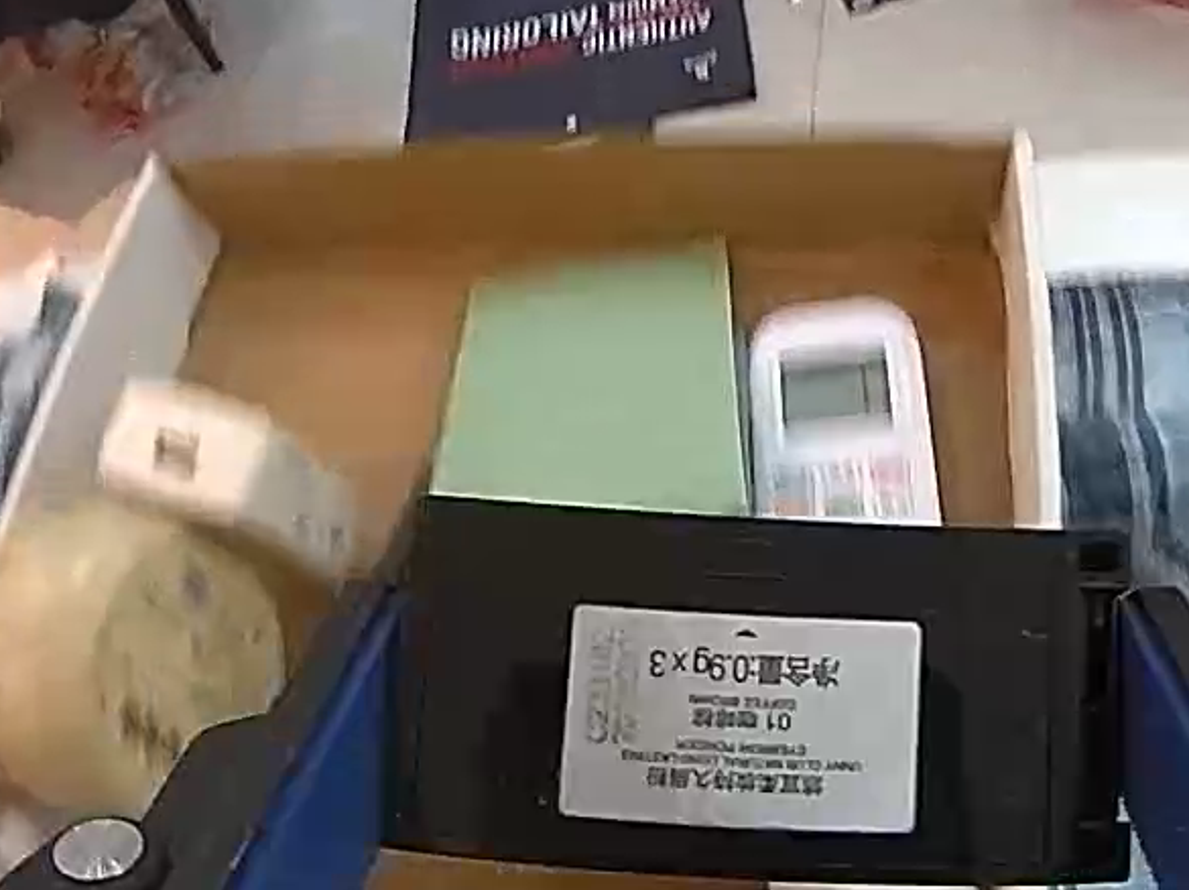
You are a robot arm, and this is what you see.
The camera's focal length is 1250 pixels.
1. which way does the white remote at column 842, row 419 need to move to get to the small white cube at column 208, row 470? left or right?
Left.
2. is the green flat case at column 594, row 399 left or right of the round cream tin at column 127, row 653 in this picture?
Right.
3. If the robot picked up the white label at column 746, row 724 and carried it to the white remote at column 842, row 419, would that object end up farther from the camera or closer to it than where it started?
Farther.
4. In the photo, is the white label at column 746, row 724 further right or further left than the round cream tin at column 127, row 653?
Right.
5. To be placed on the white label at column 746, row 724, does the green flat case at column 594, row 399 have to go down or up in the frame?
Down.
